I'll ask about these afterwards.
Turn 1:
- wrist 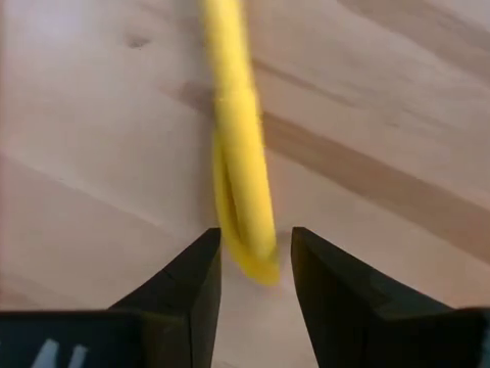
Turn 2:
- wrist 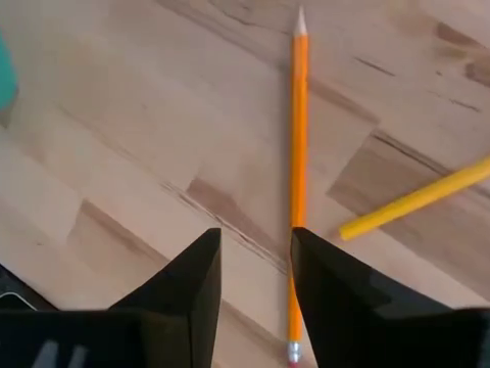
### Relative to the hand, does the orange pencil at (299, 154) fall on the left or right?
right

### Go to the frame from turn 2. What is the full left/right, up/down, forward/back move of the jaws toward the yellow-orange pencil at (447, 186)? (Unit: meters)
0.09 meters to the right, 0.00 meters up and 0.04 meters forward.

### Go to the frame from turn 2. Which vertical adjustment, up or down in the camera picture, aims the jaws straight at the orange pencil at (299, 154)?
Nudge it up.

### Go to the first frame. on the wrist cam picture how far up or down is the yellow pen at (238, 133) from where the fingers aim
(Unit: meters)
0.04 meters up.

